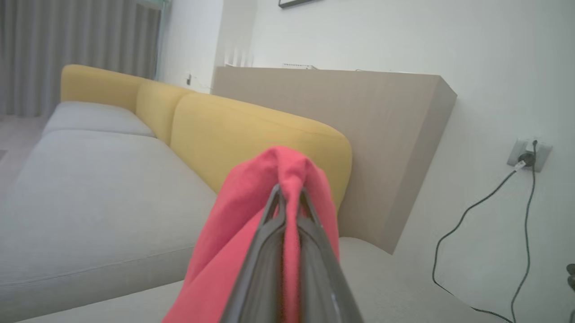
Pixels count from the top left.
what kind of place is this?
It looks like a living room with a long sofa along the wall.

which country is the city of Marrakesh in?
Morocco

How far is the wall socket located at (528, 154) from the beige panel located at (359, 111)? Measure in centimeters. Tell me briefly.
approx 51.4 cm

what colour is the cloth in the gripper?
Pinkish red

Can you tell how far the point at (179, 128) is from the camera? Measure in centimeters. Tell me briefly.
125.1 cm, roughly.

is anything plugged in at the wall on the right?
Yes, a plug with a dark cord

